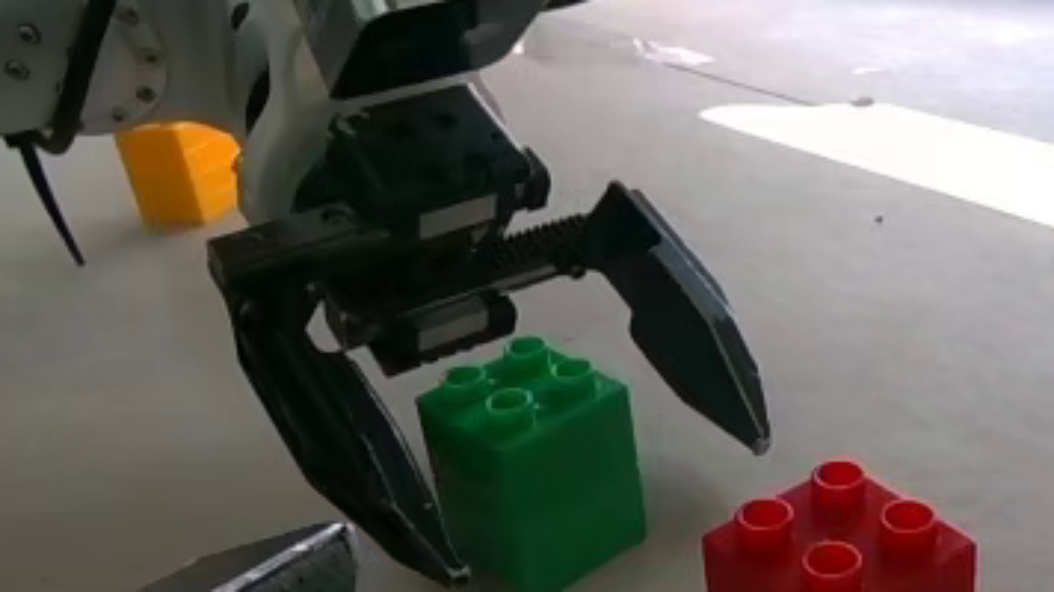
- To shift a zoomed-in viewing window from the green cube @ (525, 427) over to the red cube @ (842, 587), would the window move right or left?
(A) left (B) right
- B
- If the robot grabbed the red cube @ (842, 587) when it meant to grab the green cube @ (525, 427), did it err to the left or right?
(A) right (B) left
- A
